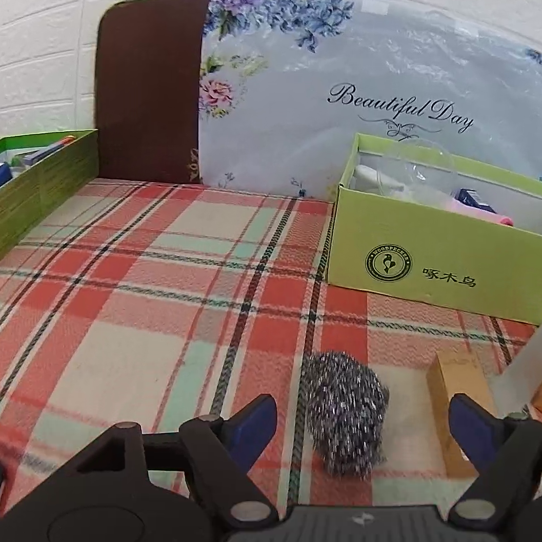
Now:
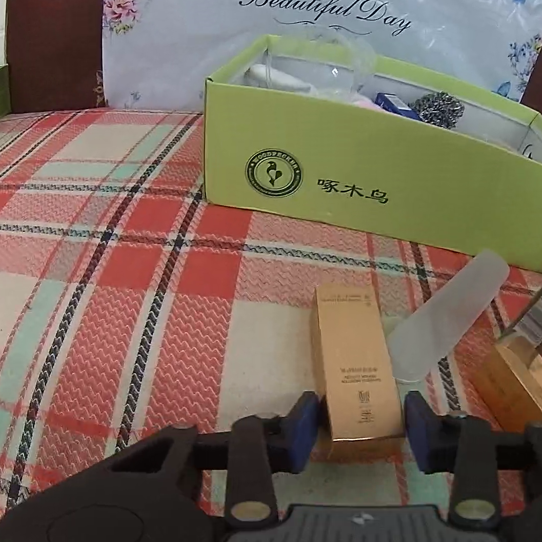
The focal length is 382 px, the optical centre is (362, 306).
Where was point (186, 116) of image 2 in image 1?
[283, 201]
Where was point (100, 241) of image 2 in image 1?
[240, 311]
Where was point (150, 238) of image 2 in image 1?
[286, 311]
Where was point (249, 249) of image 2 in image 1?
[372, 324]
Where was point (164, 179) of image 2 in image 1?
[284, 260]
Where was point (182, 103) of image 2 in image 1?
[275, 187]
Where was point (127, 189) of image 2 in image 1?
[253, 268]
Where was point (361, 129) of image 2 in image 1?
[459, 231]
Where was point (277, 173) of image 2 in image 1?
[391, 263]
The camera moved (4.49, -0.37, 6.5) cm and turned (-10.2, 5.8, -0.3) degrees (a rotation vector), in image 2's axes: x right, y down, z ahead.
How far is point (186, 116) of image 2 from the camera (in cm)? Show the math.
In image 1: (283, 201)
Lens distortion: too large to triangulate
Depth by eye ≈ 32.3 cm
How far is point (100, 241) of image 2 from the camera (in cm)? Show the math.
In image 1: (240, 311)
Lens distortion: too large to triangulate
Depth by eye ≈ 19.2 cm
